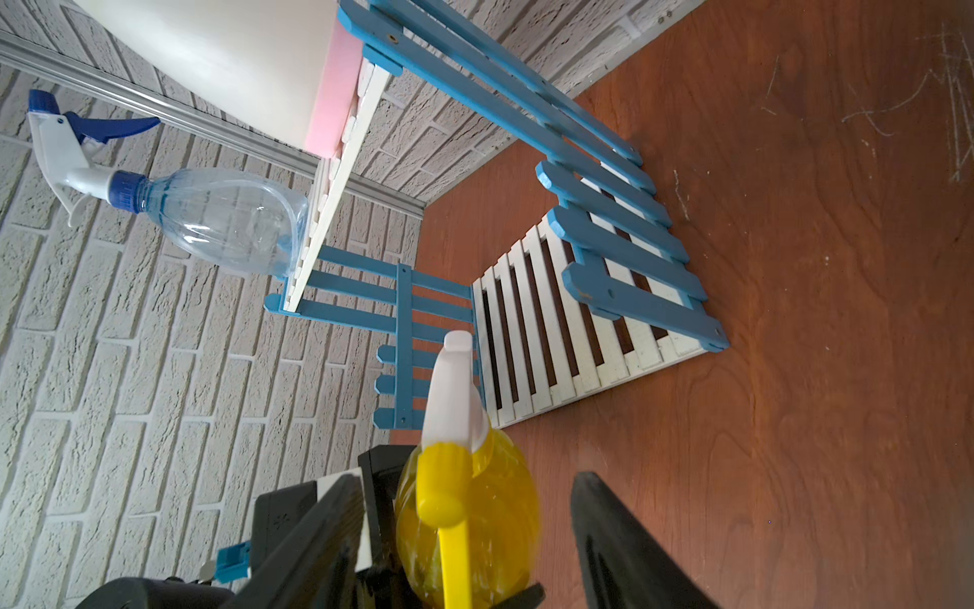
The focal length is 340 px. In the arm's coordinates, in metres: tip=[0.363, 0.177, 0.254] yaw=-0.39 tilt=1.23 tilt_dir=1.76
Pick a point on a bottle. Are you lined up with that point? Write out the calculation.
Bottle: at (231, 216)
Where the gripper would land, going straight down: (799, 488)
Error right in the image ≈ -0.231 m
Error up in the image ≈ 0.195 m
Image right, in the arm's axes = (cos(yaw), sin(yaw)) = (cos(-0.39), sin(-0.39)) = (0.925, -0.380)
Image up, in the arm's axes = (-sin(yaw), cos(yaw)) = (0.380, 0.925)
Move = error right × image right + error up × image up = -0.231 × (0.925, -0.380) + 0.195 × (0.380, 0.925) = (-0.140, 0.268) m
New position = tip + move = (0.363, 0.177) + (-0.140, 0.268) = (0.223, 0.445) m
Distance to move = √((-0.140)² + 0.268²) = 0.302 m
Lined up (within 0.02 m)? 0.302 ≥ 0.02, so no
